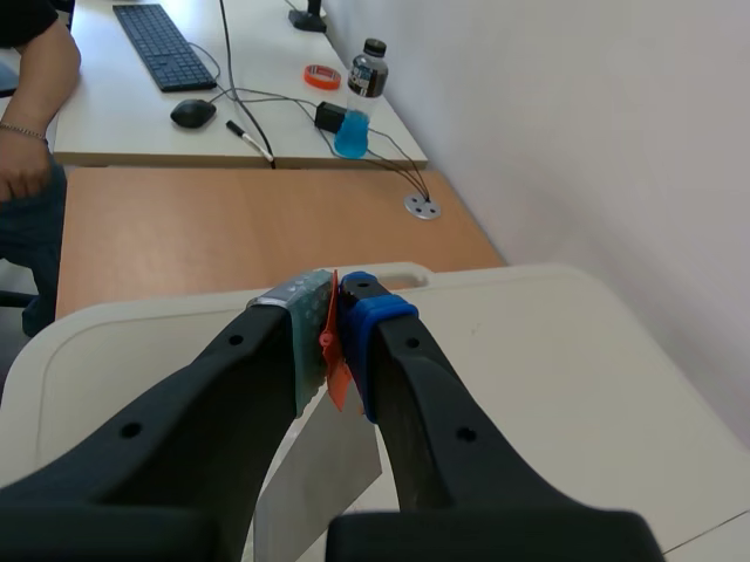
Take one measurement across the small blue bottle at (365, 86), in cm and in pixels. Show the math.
Real size ~ 22.8 cm
Opposite edges: (346, 157), (378, 40)
Size in pixels = sqrt((378 - 346)**2 + (157 - 40)**2) = 121 px
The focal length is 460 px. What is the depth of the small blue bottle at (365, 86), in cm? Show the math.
Depth = focal length * real size / size in pixels = 460 * 22.8 / 121 = 86.7 cm
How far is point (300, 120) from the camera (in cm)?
98.4
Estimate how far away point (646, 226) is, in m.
0.60
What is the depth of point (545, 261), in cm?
77.5
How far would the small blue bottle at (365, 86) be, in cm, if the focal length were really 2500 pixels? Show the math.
Depth = focal length * real size / size in pixels = 2500 * 22.8 / 121 = 471.1 cm
